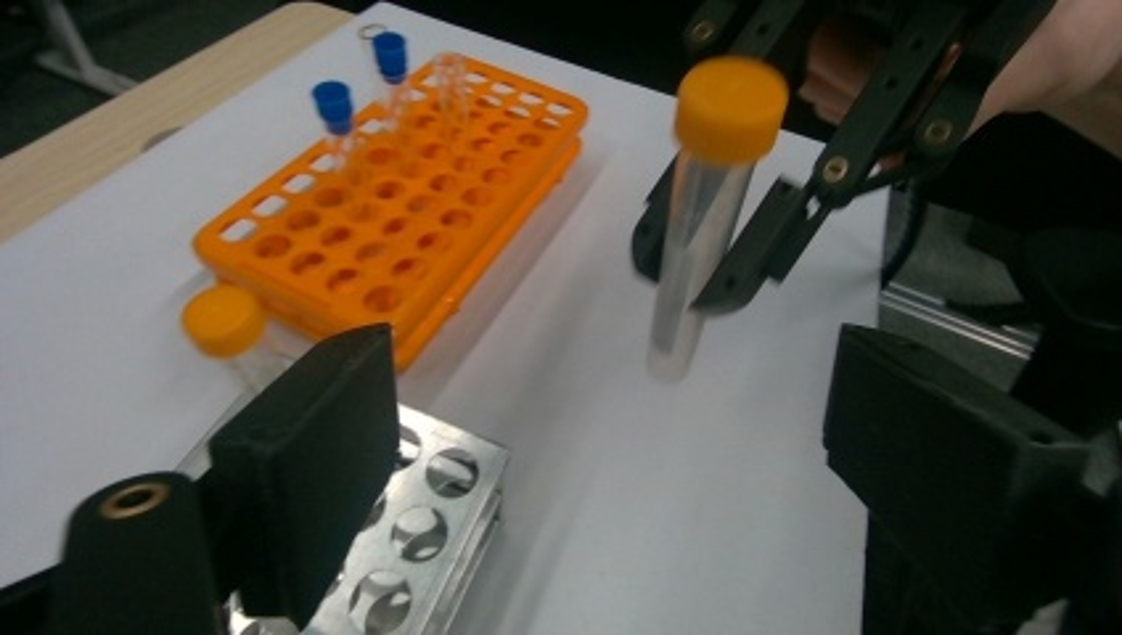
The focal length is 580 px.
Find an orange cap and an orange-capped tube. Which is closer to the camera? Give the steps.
Orange cap: at (223, 313), depth ≈ 17.0 cm
Orange-capped tube: at (726, 146), depth ≈ 11.3 cm
Compare the depths: 11.3 < 17.0
Answer: orange-capped tube
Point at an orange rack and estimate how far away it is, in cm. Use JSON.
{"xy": [361, 244], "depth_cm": 29.8}
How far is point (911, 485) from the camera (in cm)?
7.5
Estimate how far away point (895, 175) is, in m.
0.138
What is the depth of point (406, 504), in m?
0.194
